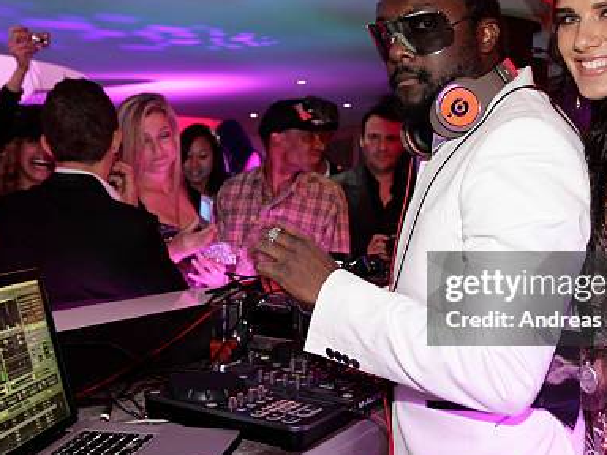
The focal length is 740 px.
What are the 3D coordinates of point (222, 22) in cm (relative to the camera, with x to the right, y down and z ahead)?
(-82, -206, 742)

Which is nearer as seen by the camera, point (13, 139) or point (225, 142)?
point (13, 139)

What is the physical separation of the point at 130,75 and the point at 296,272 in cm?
969

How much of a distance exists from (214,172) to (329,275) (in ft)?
15.6

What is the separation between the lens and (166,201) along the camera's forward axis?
404 cm

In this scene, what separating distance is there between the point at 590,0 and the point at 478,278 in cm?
67

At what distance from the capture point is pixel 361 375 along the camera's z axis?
168cm

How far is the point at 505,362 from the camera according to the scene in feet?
3.59

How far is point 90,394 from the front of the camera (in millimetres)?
1746

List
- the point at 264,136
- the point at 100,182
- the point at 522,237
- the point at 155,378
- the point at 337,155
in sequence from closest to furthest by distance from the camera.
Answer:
1. the point at 522,237
2. the point at 155,378
3. the point at 100,182
4. the point at 264,136
5. the point at 337,155

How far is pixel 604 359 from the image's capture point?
133cm

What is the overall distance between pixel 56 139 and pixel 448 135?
1.56 meters

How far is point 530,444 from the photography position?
4.28 feet

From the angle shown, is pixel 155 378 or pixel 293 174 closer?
pixel 155 378

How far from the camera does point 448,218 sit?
4.20ft

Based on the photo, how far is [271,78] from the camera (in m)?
10.9

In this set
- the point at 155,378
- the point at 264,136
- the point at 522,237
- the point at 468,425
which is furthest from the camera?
the point at 264,136

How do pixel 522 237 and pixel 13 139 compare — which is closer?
pixel 522 237

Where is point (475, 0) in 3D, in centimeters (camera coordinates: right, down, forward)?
(35, -46, 147)

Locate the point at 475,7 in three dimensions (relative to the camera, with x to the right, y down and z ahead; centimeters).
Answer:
(35, -45, 147)

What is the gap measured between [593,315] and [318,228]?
271cm

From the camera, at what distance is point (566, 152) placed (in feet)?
3.78

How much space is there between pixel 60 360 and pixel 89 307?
54cm
